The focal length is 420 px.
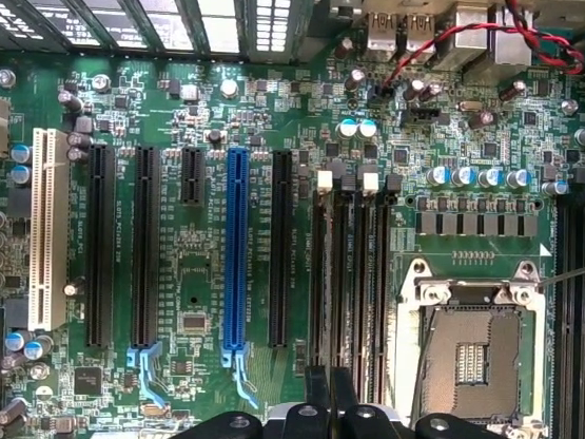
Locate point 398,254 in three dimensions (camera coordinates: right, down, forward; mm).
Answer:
(52, 17, 201)

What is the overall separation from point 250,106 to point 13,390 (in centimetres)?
16.8

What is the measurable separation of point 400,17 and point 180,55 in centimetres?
10.1

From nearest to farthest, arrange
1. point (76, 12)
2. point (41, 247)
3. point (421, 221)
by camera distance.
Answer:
point (76, 12) → point (41, 247) → point (421, 221)

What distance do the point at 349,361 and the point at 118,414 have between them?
110 mm

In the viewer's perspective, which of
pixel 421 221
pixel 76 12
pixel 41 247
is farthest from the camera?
pixel 421 221

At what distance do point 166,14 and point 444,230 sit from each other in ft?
0.498

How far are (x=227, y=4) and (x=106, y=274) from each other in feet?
0.407

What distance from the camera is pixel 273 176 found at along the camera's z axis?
0.626 ft

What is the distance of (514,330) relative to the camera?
0.667 feet

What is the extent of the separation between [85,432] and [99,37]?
0.575 ft

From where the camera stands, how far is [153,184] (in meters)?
0.187

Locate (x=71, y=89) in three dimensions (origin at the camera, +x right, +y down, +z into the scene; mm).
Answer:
(-101, -59, 188)

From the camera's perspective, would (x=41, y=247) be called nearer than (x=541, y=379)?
Yes

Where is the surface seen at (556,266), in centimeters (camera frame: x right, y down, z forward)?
(13.3, 2.4, 20.7)

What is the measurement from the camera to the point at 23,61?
0.186 m

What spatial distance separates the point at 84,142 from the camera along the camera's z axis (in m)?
0.183

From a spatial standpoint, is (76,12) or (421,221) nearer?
(76,12)

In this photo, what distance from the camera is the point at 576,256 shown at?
0.206 metres

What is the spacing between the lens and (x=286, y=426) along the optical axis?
101 mm

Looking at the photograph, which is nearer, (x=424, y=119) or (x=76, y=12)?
(x=76, y=12)

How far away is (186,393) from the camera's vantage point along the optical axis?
0.192 metres

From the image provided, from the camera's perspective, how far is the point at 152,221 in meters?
0.189
